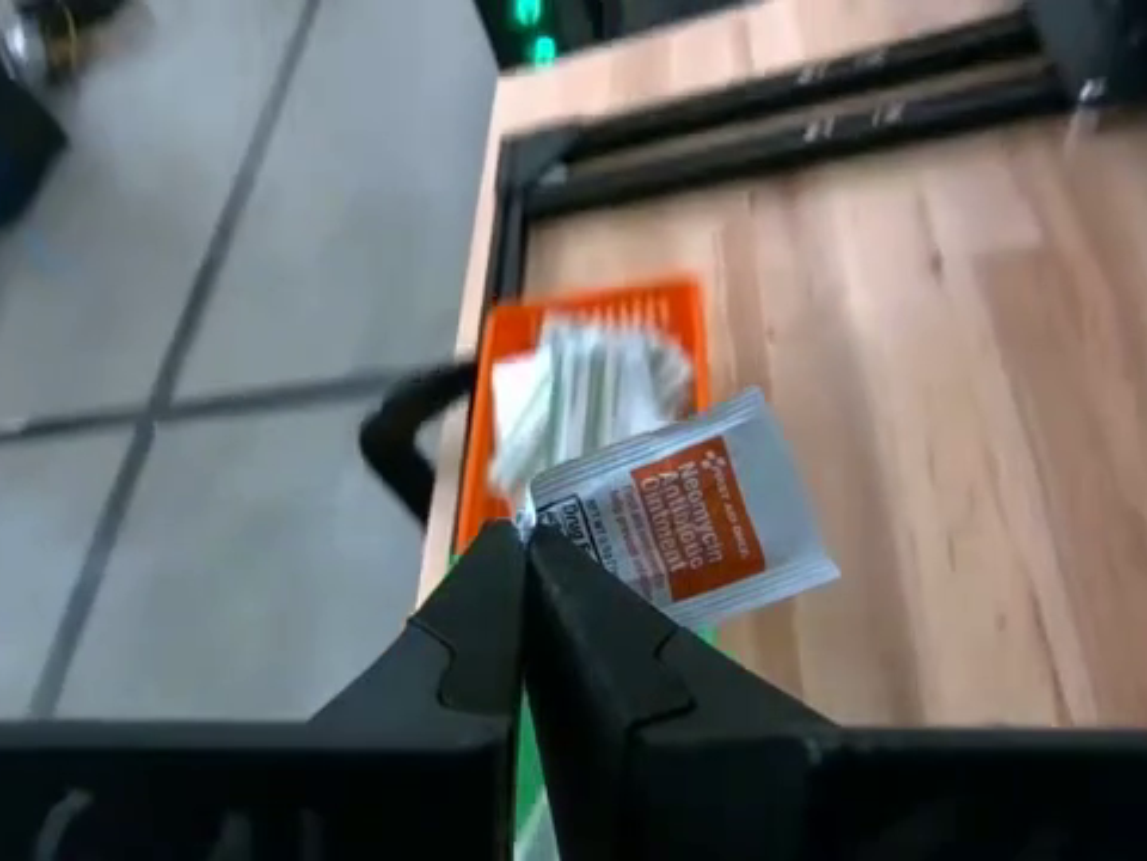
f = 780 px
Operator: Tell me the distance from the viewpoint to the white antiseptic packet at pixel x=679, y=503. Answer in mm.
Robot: 109 millimeters.
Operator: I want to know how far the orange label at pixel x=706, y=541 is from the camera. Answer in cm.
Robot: 11 centimeters.
